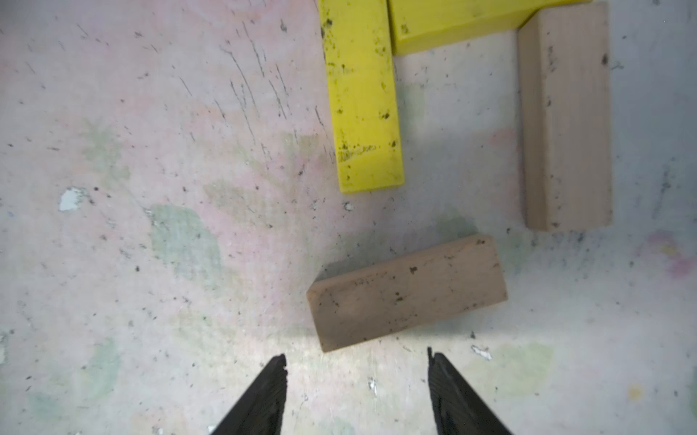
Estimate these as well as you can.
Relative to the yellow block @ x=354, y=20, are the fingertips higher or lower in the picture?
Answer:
lower
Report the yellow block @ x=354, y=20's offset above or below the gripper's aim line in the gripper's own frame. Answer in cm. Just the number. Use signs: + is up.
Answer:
11.5
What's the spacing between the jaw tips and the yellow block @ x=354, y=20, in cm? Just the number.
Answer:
13.3
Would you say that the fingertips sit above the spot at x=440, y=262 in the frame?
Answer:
no
